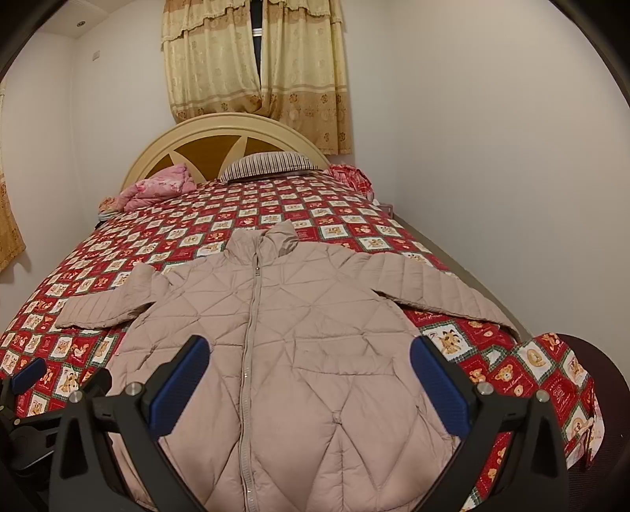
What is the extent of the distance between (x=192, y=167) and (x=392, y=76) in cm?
171.1

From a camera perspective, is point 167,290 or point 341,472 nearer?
point 341,472

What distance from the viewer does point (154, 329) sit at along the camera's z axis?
0.28m

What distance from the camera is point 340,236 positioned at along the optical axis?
641mm

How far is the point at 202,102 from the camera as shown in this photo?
1.33 m

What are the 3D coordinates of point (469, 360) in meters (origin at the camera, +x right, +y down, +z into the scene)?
(0.209, 0.120, 0.240)

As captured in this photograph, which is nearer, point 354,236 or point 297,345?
point 297,345

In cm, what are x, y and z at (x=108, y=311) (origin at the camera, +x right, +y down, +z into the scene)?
(-42.7, 9.4, 37.5)

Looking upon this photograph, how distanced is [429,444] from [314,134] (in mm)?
1848

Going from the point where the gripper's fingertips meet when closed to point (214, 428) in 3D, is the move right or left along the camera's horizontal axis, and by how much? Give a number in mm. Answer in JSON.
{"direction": "left", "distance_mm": 83}

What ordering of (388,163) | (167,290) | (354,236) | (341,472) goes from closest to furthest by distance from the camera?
(341,472), (167,290), (354,236), (388,163)

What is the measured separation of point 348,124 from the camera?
5.137 feet

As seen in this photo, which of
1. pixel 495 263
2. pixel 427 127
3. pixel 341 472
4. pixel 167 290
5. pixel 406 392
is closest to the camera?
pixel 341 472

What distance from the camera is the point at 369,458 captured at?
0.436 ft

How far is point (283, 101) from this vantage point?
1.44m

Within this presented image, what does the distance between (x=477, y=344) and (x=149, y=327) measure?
466 mm

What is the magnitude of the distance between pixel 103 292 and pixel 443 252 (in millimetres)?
1807

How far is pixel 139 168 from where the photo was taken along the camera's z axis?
1.38 m

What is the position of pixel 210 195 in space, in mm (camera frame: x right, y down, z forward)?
(-517, -385, 1167)

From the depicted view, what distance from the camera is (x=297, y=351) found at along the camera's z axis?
222 millimetres

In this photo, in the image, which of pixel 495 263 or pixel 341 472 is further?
pixel 495 263

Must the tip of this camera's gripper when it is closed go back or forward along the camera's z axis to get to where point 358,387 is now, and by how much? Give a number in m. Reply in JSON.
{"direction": "forward", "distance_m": 0.052}

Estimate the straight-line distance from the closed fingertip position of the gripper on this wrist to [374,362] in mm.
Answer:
98

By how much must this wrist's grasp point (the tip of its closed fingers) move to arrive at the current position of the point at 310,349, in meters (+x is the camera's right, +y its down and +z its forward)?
(0.001, 0.042, 0.092)

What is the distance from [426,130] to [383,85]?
58.0cm

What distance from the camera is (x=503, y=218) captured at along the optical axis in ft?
2.94

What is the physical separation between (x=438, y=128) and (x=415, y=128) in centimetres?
25.5
